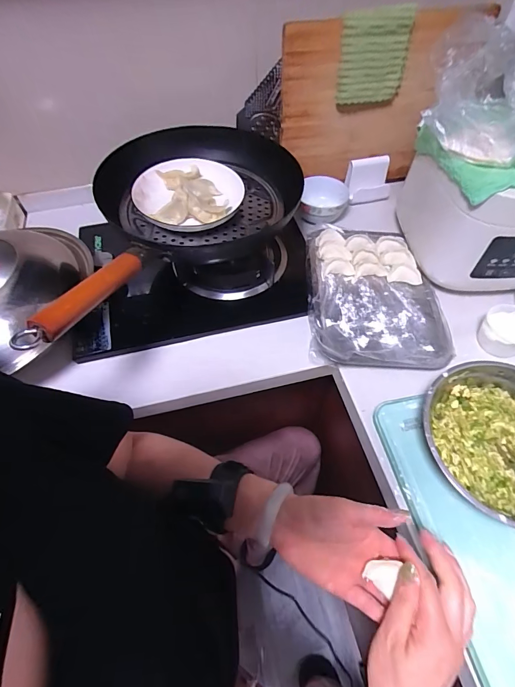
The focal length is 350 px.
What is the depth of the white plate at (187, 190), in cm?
55.9
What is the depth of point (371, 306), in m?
0.58
